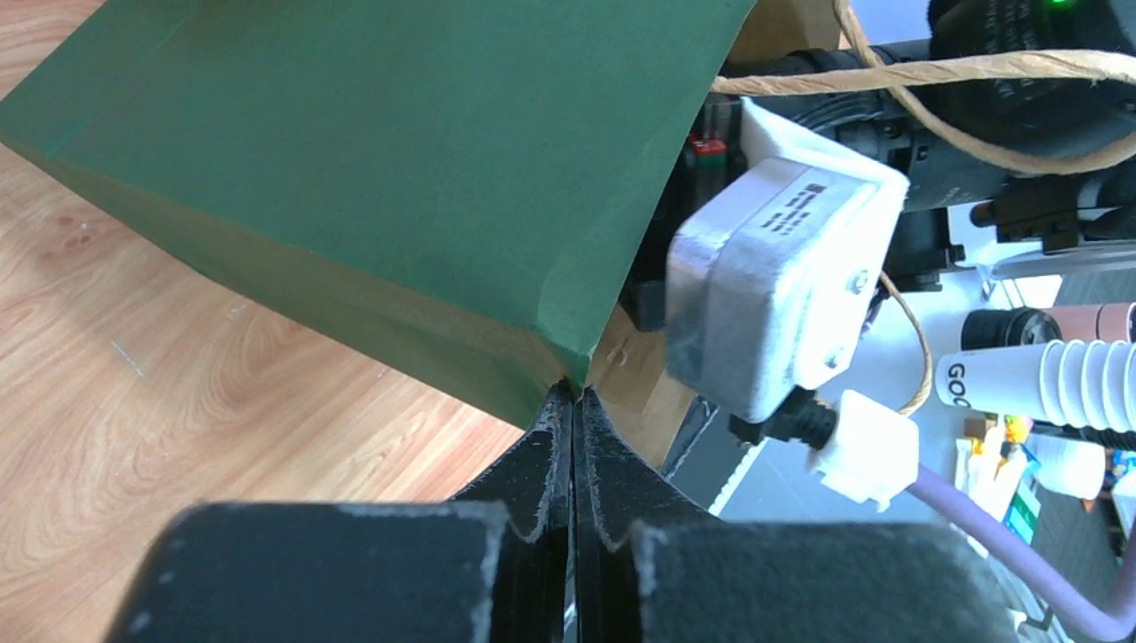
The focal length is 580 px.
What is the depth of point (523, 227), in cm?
12.8
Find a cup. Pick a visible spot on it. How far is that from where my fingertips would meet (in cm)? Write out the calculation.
Where the fingertips would meet: at (573, 395), depth ≈ 14.9 cm
Cup: at (987, 381), depth ≈ 63.3 cm
Ahead = object depth − fingertip depth = 63.3 − 14.9 = 48.4 cm
Right of the fingertips ≈ 45.3 cm
Down from the fingertips ≈ 4.2 cm
Distance = √(ahead² + right² + down²) = √(48.4² + 45.3² + 4.2²) = 66.4 cm
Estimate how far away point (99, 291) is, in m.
0.289
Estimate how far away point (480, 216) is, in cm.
13.3
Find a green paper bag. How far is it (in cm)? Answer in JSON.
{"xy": [391, 161], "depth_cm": 14.7}
